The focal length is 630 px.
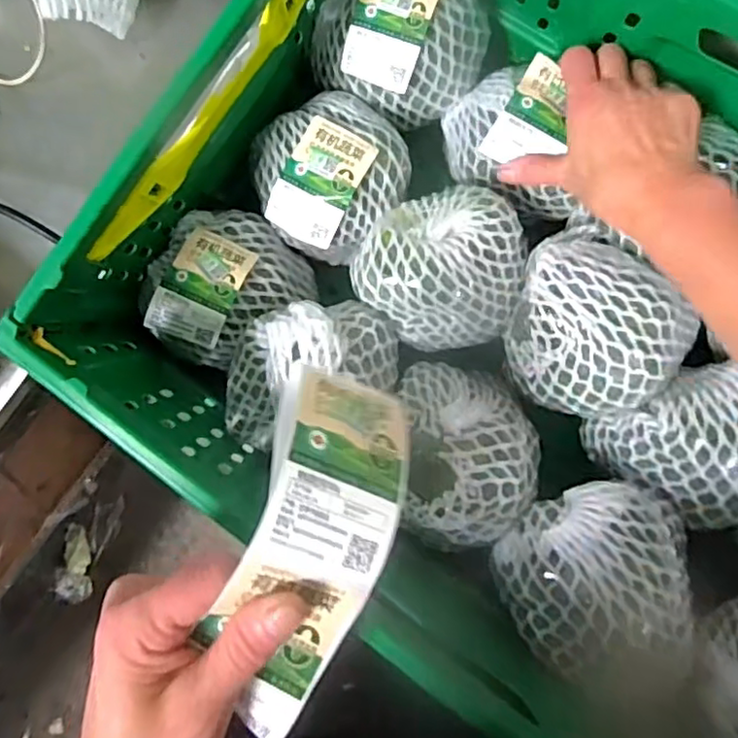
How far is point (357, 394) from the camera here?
314 mm

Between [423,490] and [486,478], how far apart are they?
0.139ft

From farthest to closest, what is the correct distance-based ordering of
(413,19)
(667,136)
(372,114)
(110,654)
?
(372,114), (413,19), (667,136), (110,654)

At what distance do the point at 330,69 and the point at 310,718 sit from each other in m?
0.448

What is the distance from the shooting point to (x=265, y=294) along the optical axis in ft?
1.543

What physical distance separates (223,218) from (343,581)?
29.1cm

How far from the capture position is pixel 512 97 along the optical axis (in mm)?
431

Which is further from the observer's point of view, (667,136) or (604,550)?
(604,550)

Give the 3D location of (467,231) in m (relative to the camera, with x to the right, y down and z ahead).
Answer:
(0.066, -0.097, 0.424)

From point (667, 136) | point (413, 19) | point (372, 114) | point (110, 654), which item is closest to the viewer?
point (110, 654)

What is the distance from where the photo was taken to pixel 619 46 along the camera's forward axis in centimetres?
40.3

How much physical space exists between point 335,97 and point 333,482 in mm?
307

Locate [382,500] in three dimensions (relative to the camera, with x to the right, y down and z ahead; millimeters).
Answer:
(4, 53, 292)

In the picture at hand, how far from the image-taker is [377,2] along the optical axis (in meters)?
0.411

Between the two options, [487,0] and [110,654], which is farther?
[487,0]

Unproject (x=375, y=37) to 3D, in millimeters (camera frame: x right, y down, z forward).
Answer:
(5, -244, 423)

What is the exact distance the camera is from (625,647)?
420 millimetres

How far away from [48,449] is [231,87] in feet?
2.073

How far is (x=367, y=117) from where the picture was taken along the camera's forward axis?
44.9cm

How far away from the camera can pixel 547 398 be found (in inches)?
18.72

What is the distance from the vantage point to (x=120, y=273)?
1.485ft

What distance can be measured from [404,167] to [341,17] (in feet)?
0.407
